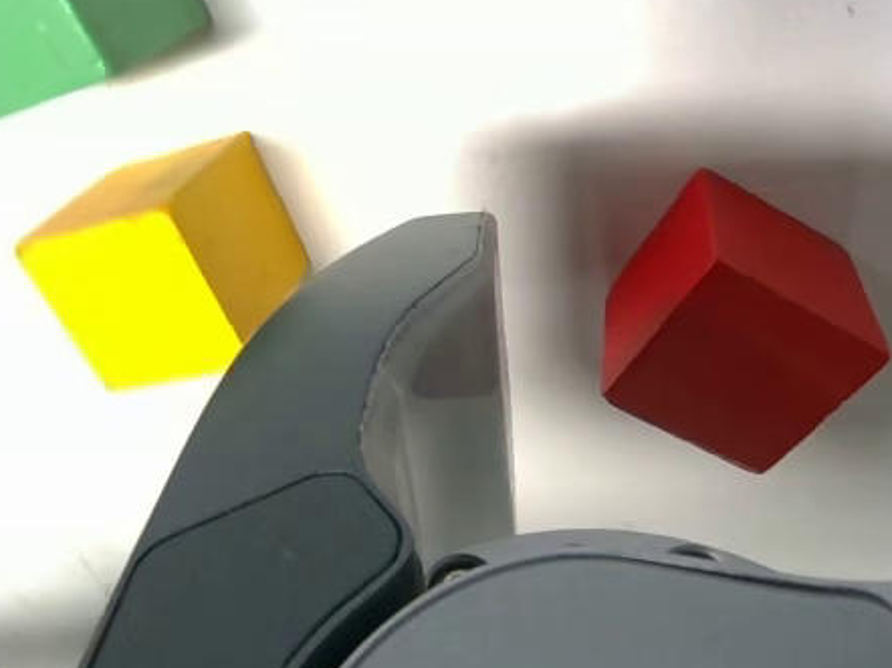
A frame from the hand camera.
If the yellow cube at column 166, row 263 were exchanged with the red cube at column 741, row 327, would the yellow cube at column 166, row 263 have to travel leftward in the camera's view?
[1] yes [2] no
[2] no
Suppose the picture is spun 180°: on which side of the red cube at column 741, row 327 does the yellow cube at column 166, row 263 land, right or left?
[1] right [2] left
[1] right
